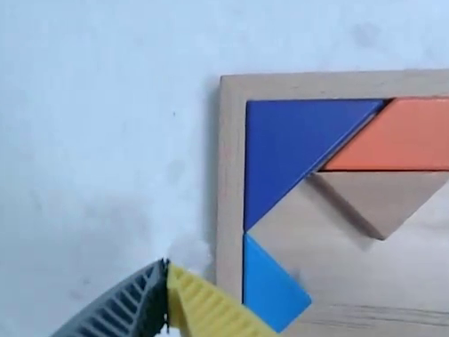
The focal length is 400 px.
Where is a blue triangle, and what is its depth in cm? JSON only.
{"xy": [292, 134], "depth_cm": 14.4}
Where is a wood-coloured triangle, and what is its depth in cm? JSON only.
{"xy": [380, 199], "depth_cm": 14.3}
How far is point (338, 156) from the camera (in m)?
0.142
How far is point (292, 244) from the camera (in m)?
0.151
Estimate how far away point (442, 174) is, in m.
0.139
